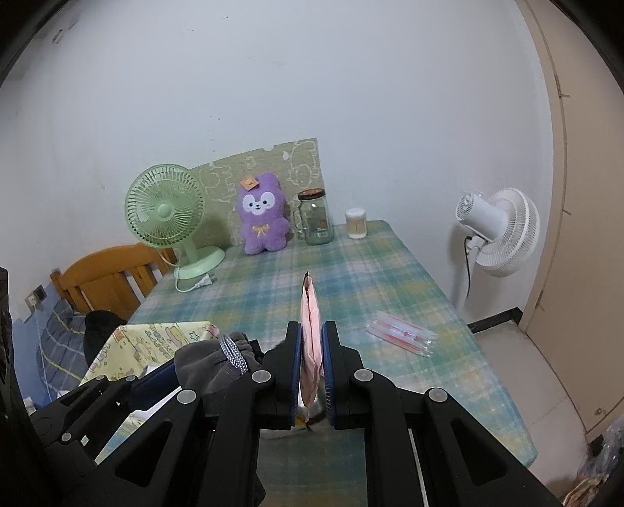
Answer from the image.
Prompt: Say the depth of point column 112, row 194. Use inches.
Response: 24.8 inches

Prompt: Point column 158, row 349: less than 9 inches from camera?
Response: no

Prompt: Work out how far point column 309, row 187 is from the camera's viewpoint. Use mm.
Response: 681 millimeters

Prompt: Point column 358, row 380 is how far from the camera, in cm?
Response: 7.6 centimeters

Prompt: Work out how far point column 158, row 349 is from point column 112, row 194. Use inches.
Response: 28.1 inches

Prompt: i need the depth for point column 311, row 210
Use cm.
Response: 60.2 centimeters

